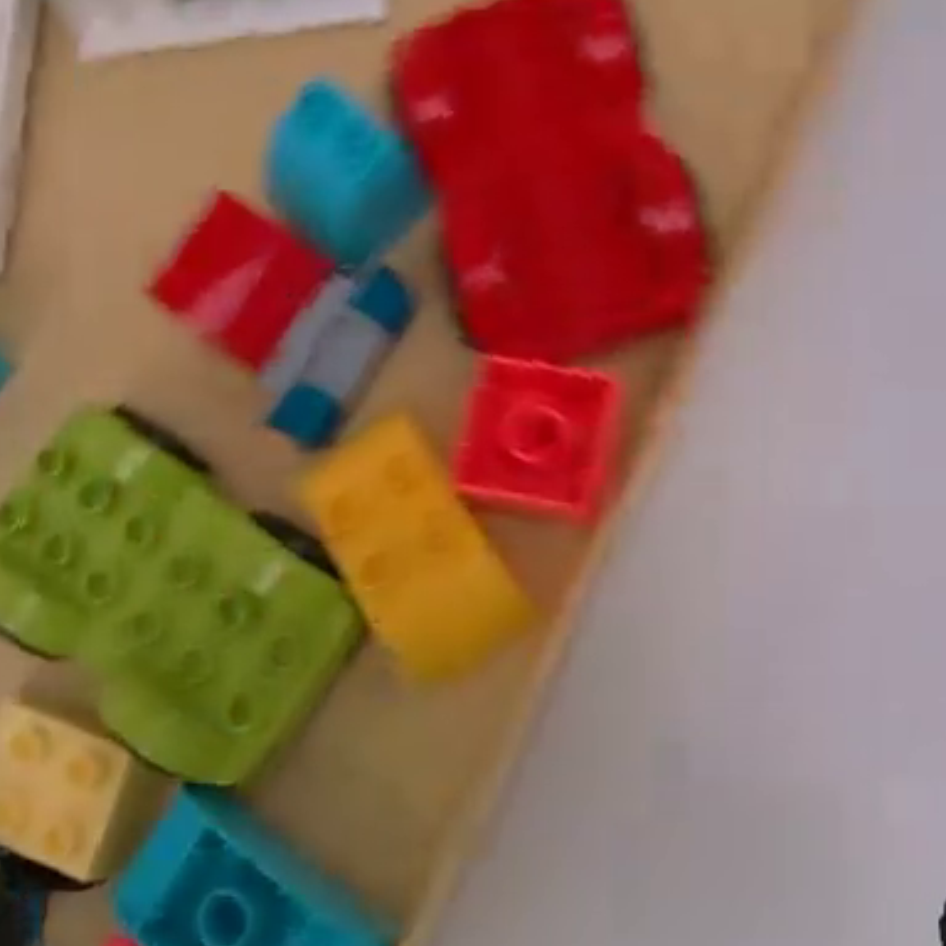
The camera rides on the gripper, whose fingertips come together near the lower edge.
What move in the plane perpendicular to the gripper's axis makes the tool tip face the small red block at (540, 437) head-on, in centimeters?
1.4 cm to the right, then 0.2 cm up
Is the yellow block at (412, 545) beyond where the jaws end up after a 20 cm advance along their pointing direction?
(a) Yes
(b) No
(b)
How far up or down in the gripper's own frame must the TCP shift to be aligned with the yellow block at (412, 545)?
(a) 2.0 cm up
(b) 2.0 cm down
(b)
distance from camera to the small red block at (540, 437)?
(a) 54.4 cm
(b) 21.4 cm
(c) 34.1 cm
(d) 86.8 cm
(b)
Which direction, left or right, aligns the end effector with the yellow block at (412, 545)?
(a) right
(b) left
(b)
